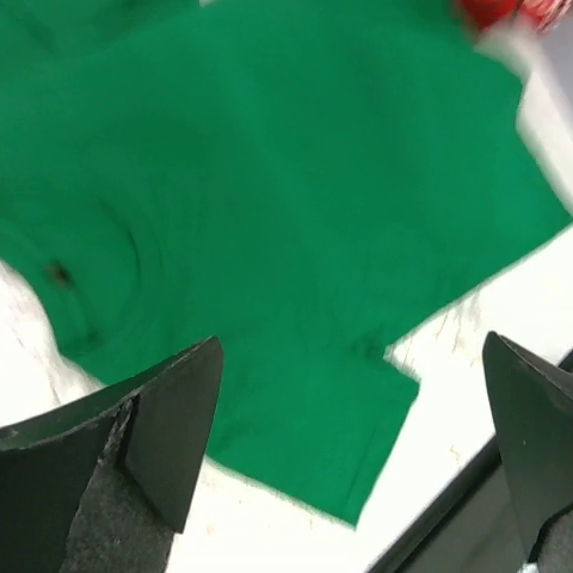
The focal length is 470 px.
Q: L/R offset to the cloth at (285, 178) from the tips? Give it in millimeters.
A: 67 millimeters to the left.
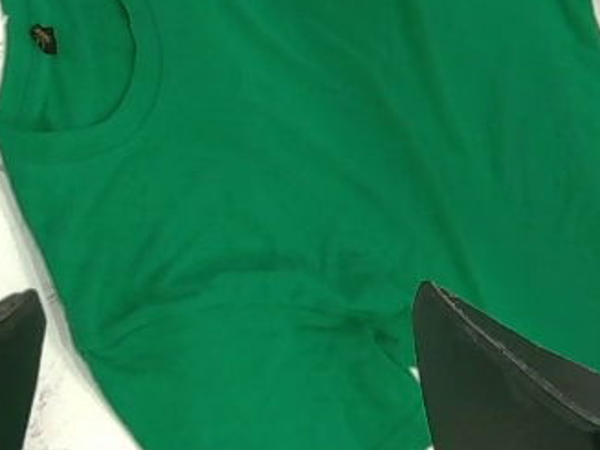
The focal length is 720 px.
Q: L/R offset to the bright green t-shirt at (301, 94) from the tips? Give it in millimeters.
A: 50 millimeters to the right.
